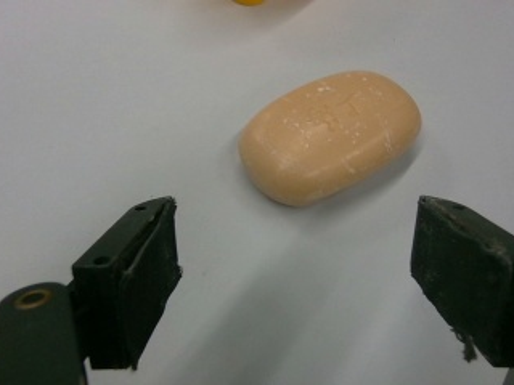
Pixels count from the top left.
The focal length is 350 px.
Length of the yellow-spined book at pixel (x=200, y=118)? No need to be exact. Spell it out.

No yellow-spined book in this image.

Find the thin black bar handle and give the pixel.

Thin black bar handle not visible.

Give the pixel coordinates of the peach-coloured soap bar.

(x=330, y=135)

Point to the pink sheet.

Pink sheet not found.

